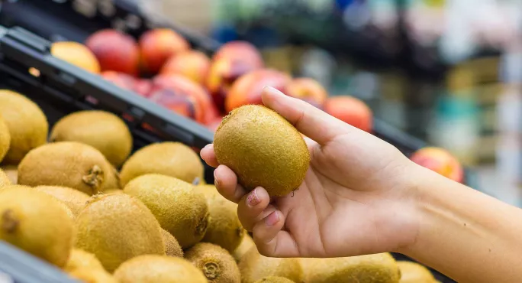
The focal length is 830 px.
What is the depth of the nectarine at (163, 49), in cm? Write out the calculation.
Endpoints: (139, 47), (189, 47)
Physical span ≈ 5.5 cm
Apparent span = 189 − 139 = 50 px
Distance = focal length × physical span ÷ apparent span = 830 × 5.5 ÷ 50 = 91.3 cm
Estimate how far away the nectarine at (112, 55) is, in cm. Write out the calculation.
Endpoints: (85, 44), (137, 44)
Physical span ≈ 5.3 cm
Apparent span = 137 − 85 = 52 px
Distance = focal length × physical span ÷ apparent span = 830 × 5.3 ÷ 52 = 84.6 cm
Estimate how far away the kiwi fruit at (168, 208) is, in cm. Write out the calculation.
Endpoints: (135, 177), (201, 239)
Physical span ≈ 5.4 cm
Apparent span = √((201 − 135)² + (239 − 177)²) = 91 px
Distance = focal length × physical span ÷ apparent span = 830 × 5.4 ÷ 91 = 49.3 cm
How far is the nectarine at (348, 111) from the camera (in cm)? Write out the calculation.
Endpoints: (326, 99), (373, 122)
Physical span ≈ 5.1 cm
Apparent span = √((373 − 326)² + (122 − 99)²) = 52 px
Distance = focal length × physical span ÷ apparent span = 830 × 5.1 ÷ 52 = 81.4 cm
